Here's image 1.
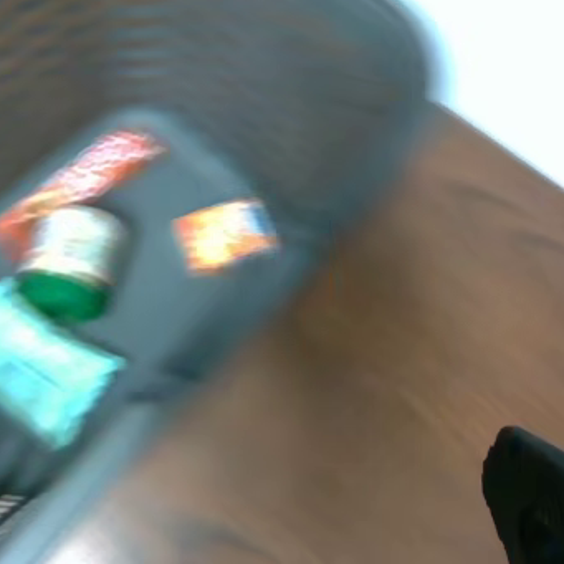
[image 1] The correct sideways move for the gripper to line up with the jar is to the left.
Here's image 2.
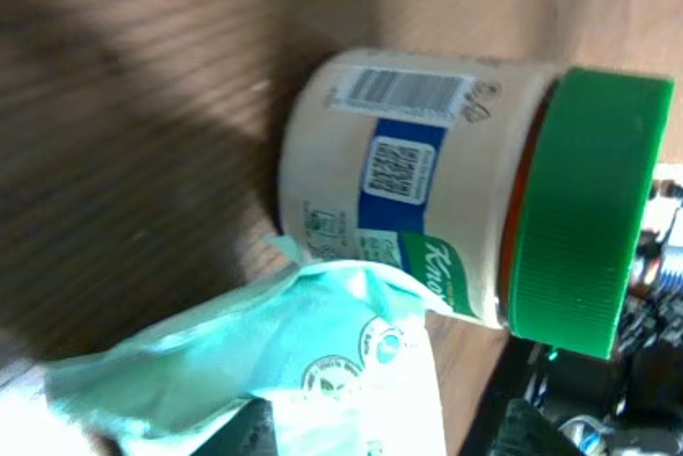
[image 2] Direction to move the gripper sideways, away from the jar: left.
